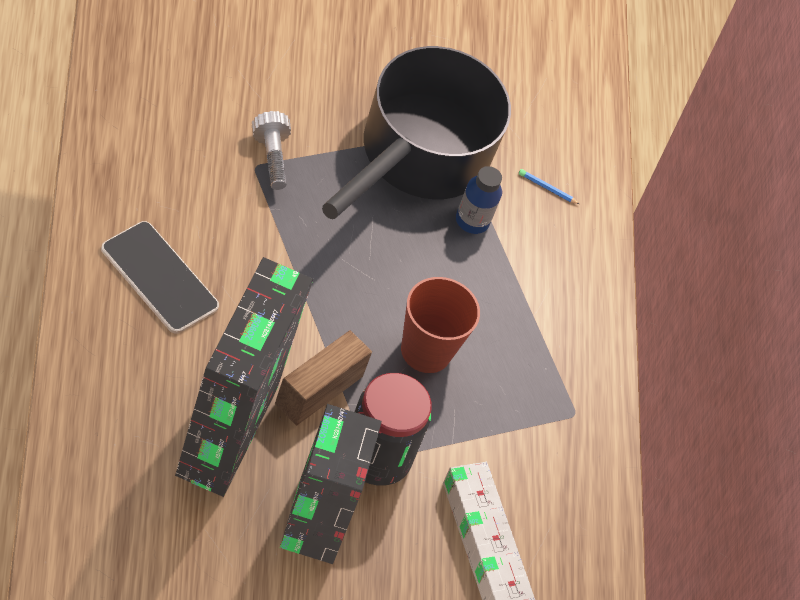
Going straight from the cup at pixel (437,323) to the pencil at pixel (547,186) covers 0.28 meters.
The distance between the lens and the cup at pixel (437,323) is 3.29 meters.
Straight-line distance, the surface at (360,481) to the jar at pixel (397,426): 0.12 meters.
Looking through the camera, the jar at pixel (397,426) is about 3.07 meters away.
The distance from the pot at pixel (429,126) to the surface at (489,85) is 0.10 meters.
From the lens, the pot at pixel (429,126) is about 3.47 meters away.
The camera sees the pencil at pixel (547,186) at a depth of 3.46 meters.
